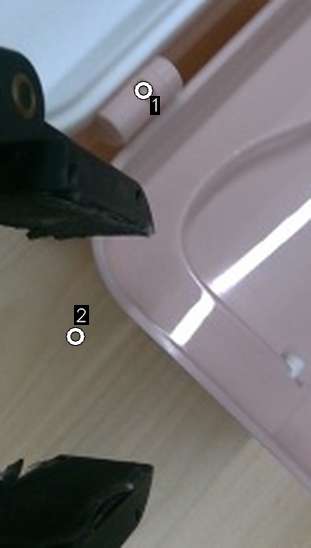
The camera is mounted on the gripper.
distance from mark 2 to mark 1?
Approximately 140 millimetres
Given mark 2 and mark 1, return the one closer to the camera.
Mark 1
